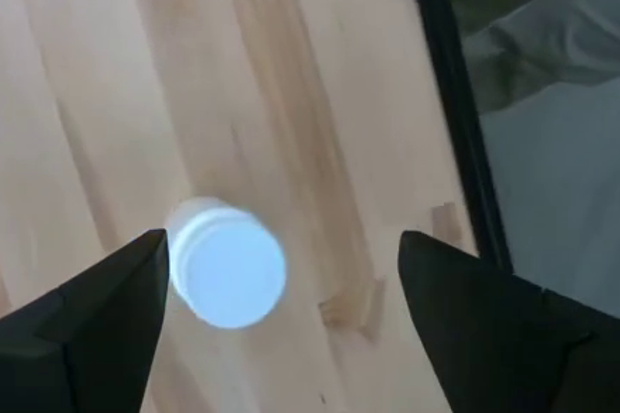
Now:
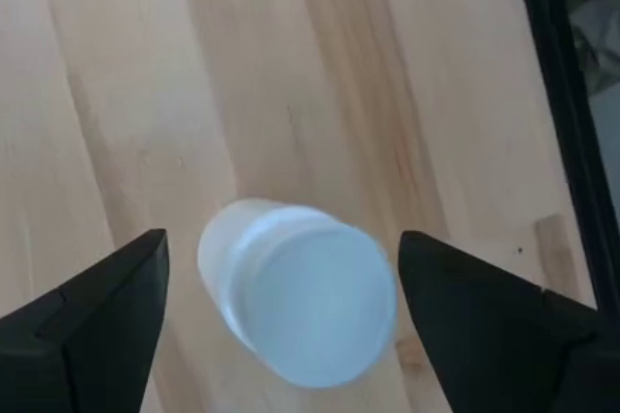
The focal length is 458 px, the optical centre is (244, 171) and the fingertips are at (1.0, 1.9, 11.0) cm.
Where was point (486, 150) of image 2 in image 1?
[392, 152]
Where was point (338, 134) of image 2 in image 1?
[270, 142]
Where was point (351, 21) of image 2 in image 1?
[279, 53]
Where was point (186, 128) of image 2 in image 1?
[150, 142]
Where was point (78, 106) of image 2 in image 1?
[65, 127]
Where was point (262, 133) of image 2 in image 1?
[209, 143]
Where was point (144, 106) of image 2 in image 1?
[116, 126]
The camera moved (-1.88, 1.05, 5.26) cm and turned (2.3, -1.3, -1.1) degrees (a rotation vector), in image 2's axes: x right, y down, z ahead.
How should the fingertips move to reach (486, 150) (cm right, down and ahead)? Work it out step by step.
In image 1: (392, 152)
Lens distortion: small
Corrected for the turn = (392, 152) rotated by (-2.3, 1.3, 1.1) degrees = (404, 173)
Parallax in x = 404 − 486 = -82 px
Pixels from centre = 404 − 244 = 160 px
Depth = (focal length × move right − pixels from centre × move ahead) ÷ parallax = (458 × (-1.88) − 160 × 5.26) ÷ (-82) = (-861.04 − 841.6) ÷ (-82) = -1702.64 ÷ (-82) = 20.8 cm
Right of the camera = (x − centre x) × depth ÷ focal length = (486 − 244) × 20.8 ÷ 458 = 11.0 cm
Down from the camera = (y − centre y) × depth ÷ focal length = (150 − 171) × 20.8 ÷ 458 = -1.0 cm
Offset = (right, down, depth) − fingertips = (11.0, -1.0, 20.8) − (1.0, 1.9, 11.0) = (10.0, -2.9, 9.8) cm
Would the fingertips close on that exact spot? no
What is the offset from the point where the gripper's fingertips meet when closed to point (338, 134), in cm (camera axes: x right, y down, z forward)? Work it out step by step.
In image 1: (270, 142)
Lens distortion: small
Corrected for the turn = (270, 142) rotated by (-2.3, 1.3, 1.1) degrees = (281, 161)
Parallax in x = 281 − 338 = -57 px
Pixels from centre = 281 − 244 = 37 px
Depth = (focal length × move right − pixels from centre × move ahead) ÷ parallax = (458 × (-1.88) − 37 × 5.26) ÷ (-57) = (-861.04 − 194.62) ÷ (-57) = -1055.66 ÷ (-57) = 18.5 cm
Right of the camera = (x − centre x) × depth ÷ focal length = (338 − 244) × 18.5 ÷ 458 = 3.8 cm
Down from the camera = (y − centre y) × depth ÷ focal length = (134 − 171) × 18.5 ÷ 458 = -1.5 cm
Offset = (right, down, depth) − fingertips = (3.8, -1.5, 18.5) − (1.0, 1.9, 11.0) = (2.8, -3.4, 7.5) cm
Would the fingertips close on that exact spot? no
